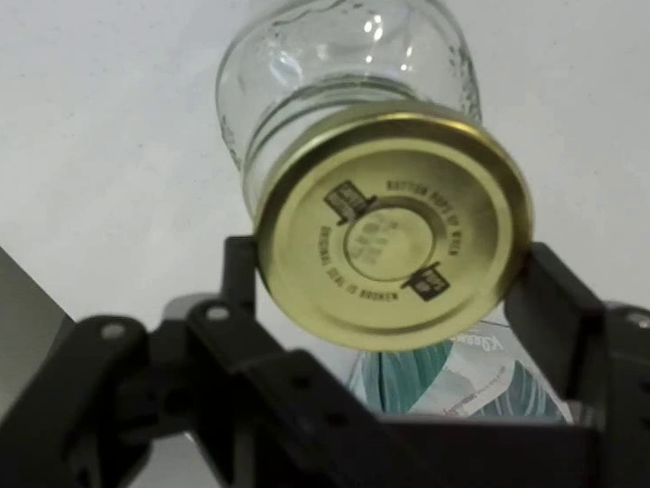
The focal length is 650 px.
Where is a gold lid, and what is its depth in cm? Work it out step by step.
Pixel: (395, 222)
Edges: (257, 225), (532, 225)
Apparent size = 532 - 257 = 275 px
Actual size ≈ 6.6 cm
Depth = focal length × actual size / apparent size = 650 × 6.6 / 275 = 15.6 cm
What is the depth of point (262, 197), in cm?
15.5
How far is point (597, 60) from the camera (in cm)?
32.5
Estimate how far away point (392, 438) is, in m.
0.081
